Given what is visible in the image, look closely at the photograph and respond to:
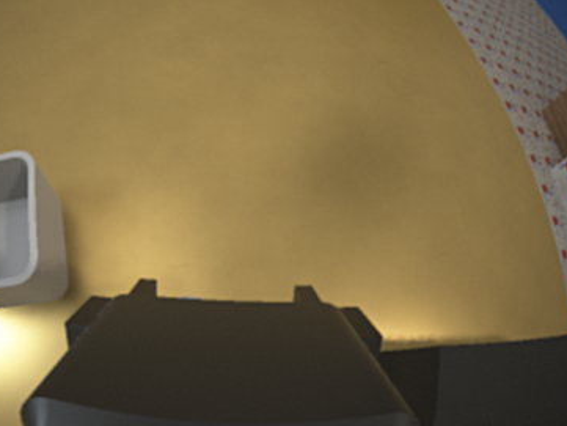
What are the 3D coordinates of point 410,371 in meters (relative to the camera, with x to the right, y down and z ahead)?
(0.081, 0.097, 0.192)

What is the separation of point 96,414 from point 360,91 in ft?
1.192

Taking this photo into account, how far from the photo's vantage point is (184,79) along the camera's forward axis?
11.59 inches

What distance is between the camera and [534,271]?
0.330 meters

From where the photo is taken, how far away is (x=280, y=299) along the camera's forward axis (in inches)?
9.56

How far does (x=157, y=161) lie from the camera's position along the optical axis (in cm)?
25.6

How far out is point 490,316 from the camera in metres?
0.289

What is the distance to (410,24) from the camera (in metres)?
0.448

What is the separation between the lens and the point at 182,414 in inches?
1.66

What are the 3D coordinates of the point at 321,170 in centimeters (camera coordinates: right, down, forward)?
(3.2, -3.6, 29.4)

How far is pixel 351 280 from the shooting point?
10.37 inches

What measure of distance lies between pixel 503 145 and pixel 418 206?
20.3 cm

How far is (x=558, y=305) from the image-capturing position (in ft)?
1.065

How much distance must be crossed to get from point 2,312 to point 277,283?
0.200 metres

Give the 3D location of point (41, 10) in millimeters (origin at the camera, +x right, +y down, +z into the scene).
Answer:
(-274, -237, 286)
